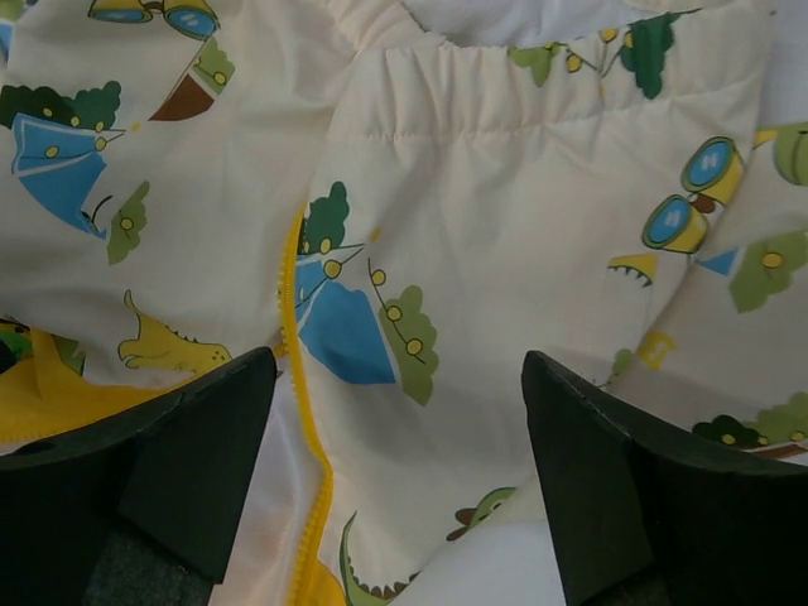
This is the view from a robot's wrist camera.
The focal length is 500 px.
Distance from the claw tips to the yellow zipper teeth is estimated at 91 millimetres.
